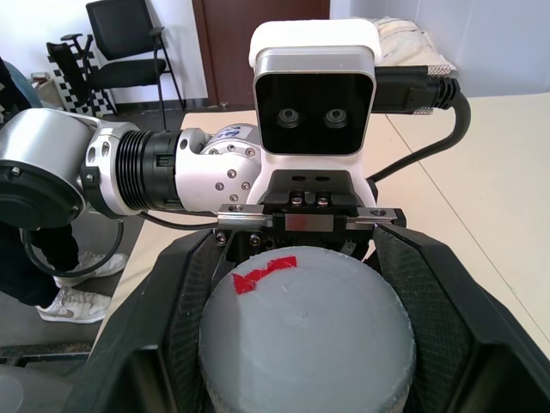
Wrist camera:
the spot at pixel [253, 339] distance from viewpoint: 0.068 m
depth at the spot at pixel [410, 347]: 0.069 m
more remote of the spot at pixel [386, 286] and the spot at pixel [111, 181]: the spot at pixel [111, 181]
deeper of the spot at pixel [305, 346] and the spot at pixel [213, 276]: the spot at pixel [213, 276]
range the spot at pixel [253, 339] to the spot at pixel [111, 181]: 0.181 m
